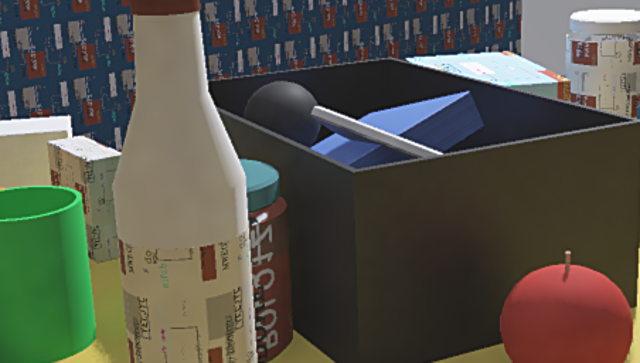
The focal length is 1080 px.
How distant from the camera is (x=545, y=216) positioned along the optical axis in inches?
24.71

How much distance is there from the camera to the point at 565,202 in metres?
0.632

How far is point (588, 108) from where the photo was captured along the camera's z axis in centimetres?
68.5

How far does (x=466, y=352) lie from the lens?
0.623 metres

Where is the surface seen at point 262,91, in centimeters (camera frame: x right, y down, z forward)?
(-4.1, -6.5, 78.1)

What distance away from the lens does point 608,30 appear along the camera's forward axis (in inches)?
39.44

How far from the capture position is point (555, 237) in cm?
63.5

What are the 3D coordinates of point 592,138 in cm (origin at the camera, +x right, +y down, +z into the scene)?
(16.0, -2.5, 63.0)

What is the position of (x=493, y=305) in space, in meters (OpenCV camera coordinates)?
(0.101, 0.072, 0.625)

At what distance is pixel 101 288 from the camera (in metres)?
0.749

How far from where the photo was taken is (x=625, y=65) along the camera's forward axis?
3.303 feet

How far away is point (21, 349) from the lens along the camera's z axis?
0.629 m
